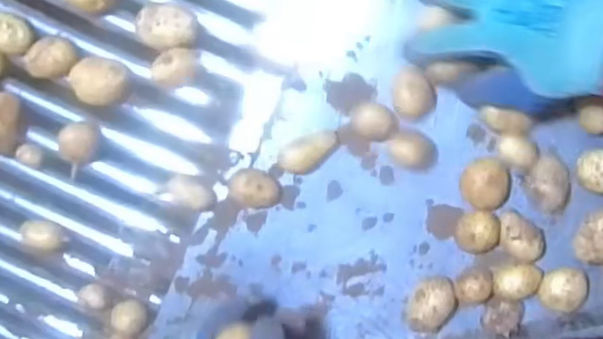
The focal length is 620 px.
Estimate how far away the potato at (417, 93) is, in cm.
50.1
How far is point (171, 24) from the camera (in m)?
0.49
